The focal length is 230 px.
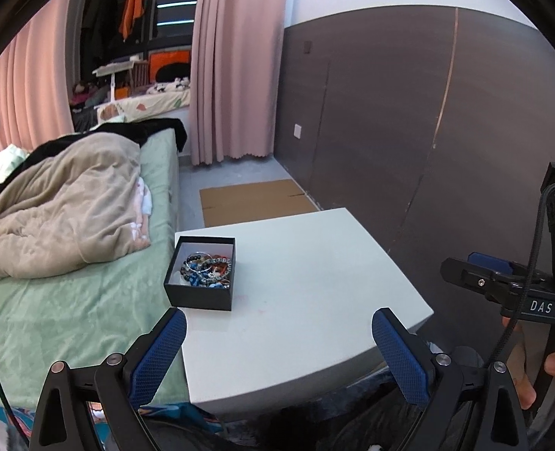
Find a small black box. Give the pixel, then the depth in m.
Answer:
(199, 299), 0.328 m

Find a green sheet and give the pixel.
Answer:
[67, 301]

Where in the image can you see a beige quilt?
(67, 214)

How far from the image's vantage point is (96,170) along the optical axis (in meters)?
0.546

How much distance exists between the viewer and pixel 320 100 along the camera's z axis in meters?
1.188

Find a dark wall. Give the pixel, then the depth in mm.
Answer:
(408, 131), 702 mm

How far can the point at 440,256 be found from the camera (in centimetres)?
65.1

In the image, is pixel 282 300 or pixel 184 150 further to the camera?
pixel 184 150

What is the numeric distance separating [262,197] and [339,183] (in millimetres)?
510

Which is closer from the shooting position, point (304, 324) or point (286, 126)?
point (304, 324)

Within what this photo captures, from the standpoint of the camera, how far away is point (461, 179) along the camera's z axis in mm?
537

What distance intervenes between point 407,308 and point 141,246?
0.545m

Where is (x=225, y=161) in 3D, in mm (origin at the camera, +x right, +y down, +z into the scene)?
(-440, -555, 1916)

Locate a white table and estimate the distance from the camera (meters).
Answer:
(314, 282), 0.410 meters

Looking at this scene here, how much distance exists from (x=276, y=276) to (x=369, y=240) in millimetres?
245

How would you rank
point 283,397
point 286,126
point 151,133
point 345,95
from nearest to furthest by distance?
point 283,397, point 345,95, point 151,133, point 286,126

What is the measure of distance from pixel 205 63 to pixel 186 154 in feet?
2.409

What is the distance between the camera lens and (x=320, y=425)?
45.9 cm

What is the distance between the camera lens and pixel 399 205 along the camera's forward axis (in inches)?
32.32

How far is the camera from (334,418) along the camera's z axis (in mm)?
497

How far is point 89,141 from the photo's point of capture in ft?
1.842

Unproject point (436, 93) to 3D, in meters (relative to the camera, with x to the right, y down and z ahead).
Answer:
(0.513, -0.443, 0.539)
